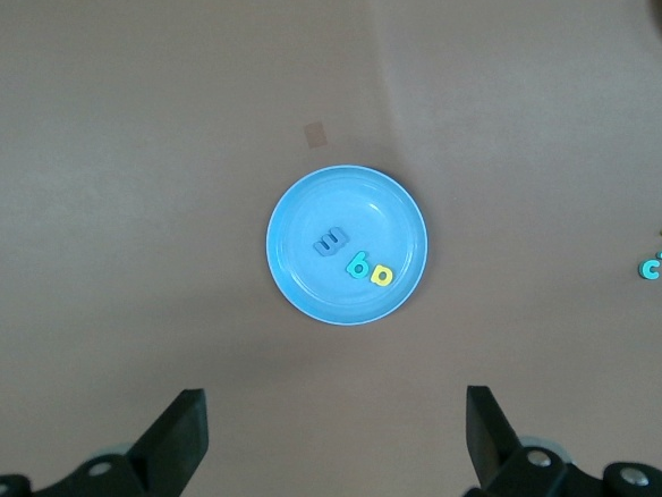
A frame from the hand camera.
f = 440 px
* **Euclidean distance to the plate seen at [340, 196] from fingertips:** 406mm
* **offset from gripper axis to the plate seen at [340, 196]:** left: 23mm, then up: 69mm
